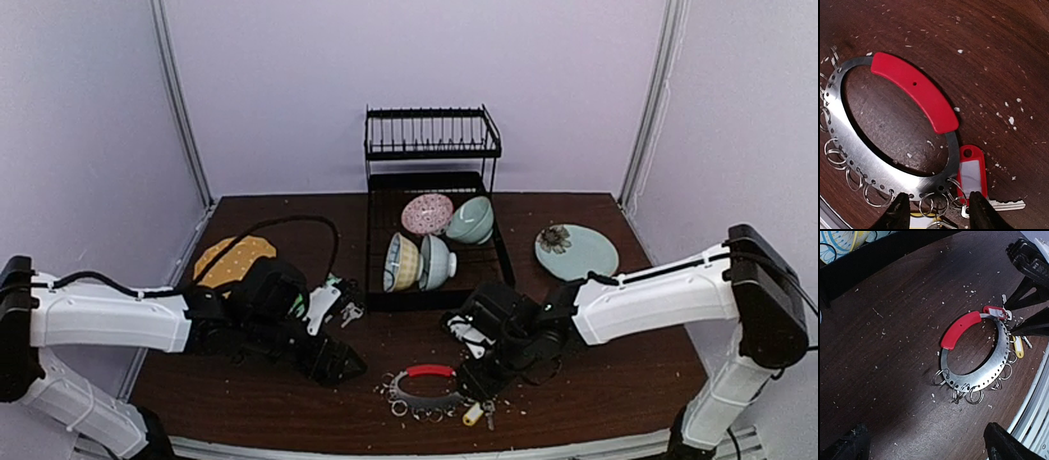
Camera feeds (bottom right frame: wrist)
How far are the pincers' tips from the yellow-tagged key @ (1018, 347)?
215 millimeters
